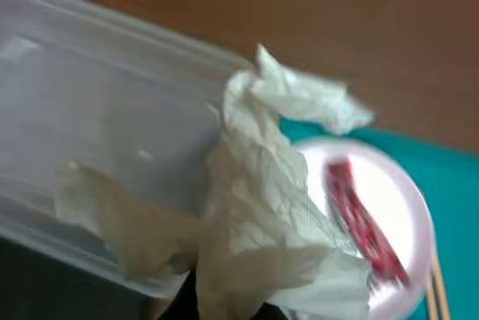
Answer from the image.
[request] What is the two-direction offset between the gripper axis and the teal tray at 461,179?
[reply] 0.237 m right and 0.070 m down.
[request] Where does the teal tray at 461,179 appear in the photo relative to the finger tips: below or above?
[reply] Above.
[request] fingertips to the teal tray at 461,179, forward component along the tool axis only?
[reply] 0.178 m.
